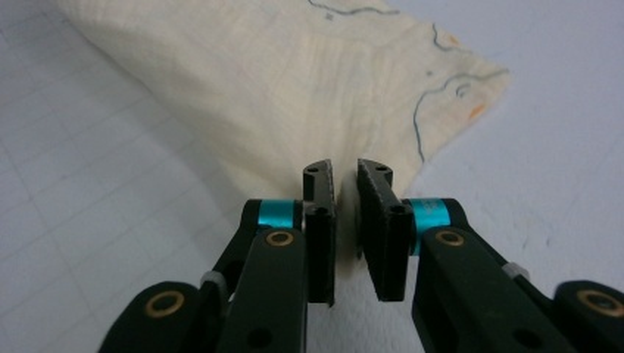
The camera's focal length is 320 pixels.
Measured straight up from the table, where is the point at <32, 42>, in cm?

Its height is 0.0 cm.

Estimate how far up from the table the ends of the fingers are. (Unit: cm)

The drop is 2.3 cm.

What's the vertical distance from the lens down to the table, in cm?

The camera is at 12.4 cm.

